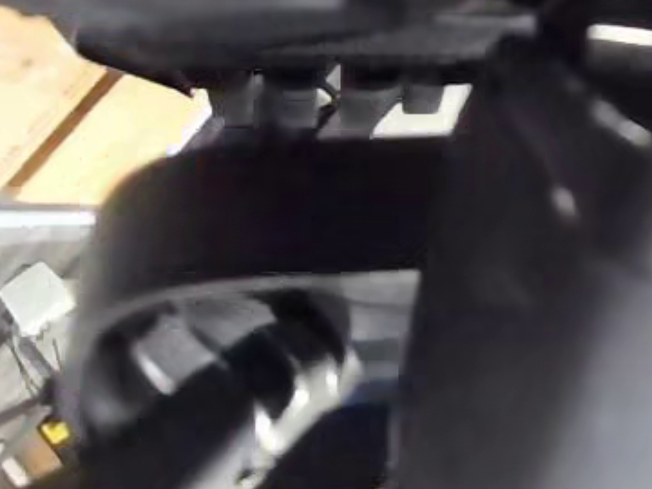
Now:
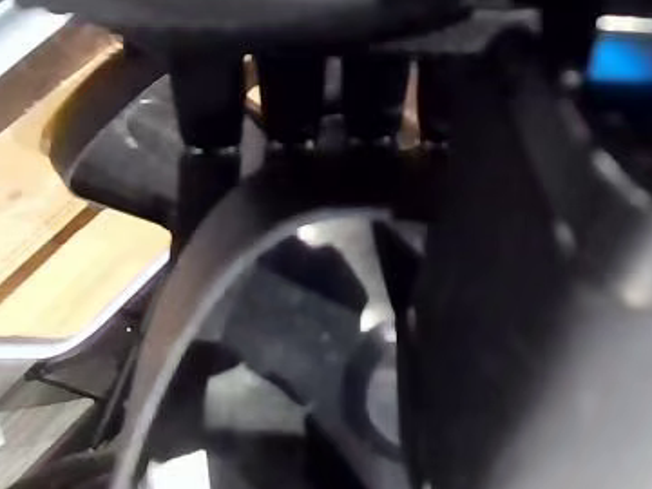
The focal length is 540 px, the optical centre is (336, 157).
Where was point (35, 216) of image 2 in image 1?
[52, 86]
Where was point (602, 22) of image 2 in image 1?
moved
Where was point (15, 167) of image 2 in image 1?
[20, 33]
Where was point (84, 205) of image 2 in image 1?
[101, 73]
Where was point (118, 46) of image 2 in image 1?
out of view
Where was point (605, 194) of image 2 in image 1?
on the gripper
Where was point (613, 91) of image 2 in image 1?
moved
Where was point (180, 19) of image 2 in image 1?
on the gripper
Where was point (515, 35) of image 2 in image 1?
on the gripper
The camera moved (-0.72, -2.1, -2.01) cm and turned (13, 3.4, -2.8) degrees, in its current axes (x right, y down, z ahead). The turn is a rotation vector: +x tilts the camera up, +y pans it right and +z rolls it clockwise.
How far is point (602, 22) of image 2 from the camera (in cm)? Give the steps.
In image 1: it moved, so can't triangulate
Depth ≈ 5.0 cm
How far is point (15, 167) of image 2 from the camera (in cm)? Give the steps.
In image 1: (20, 33)
Lens distortion: small
Without the rotation = (20, 33) rotated by (-13, -3.4, 2.8) degrees = (-11, 139)
Shift in y = 139 - 167 = -28 px
Pixels from centre = 139 - 157 = -18 px
Depth = (focal length × move down - pixels from centre × move ahead) / shift = (540 × (-2.1) - (-18) × (-2.01)) / (-28) = (-1134 - 36.18) / (-28) = -1170.18 / (-28) = 41.8 cm
